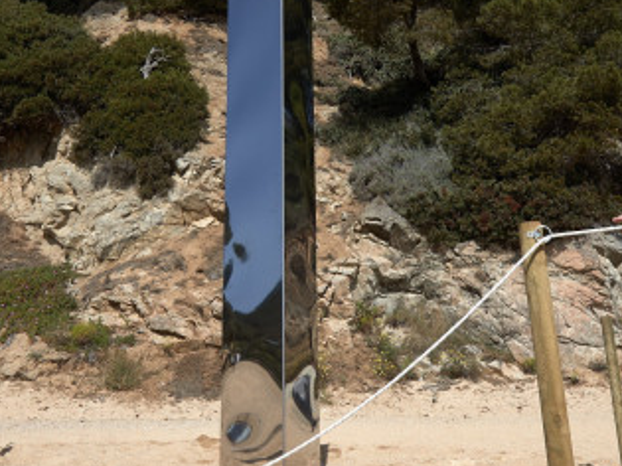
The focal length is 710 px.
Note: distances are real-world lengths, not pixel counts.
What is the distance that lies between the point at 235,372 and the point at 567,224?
8.30 meters

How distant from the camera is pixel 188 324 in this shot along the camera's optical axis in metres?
9.53

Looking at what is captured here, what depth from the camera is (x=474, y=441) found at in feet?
21.3

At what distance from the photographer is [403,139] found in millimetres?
13205

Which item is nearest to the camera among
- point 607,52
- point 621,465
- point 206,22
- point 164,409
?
point 621,465

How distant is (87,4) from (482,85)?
10690mm

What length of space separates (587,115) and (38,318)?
9.21m

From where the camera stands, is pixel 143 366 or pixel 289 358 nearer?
pixel 289 358

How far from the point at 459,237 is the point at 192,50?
804 cm

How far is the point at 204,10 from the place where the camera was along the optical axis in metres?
17.2

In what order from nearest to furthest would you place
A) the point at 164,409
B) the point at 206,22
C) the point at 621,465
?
the point at 621,465 < the point at 164,409 < the point at 206,22

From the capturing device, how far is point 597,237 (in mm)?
11192

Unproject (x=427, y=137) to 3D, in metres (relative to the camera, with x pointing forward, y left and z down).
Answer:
(13.23, -2.13, -1.81)

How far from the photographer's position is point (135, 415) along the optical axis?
8.05 m

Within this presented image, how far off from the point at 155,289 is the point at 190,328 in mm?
859

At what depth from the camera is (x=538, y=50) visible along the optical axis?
13.5 m

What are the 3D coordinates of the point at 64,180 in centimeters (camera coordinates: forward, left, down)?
(1271, 458, -98)

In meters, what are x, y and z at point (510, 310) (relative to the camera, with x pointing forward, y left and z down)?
(10.13, -2.73, 1.05)

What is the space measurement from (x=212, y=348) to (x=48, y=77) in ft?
23.9

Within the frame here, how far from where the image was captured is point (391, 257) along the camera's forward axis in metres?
10.9

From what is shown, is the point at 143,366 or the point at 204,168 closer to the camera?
the point at 143,366

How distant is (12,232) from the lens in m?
12.5

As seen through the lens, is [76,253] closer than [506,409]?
No
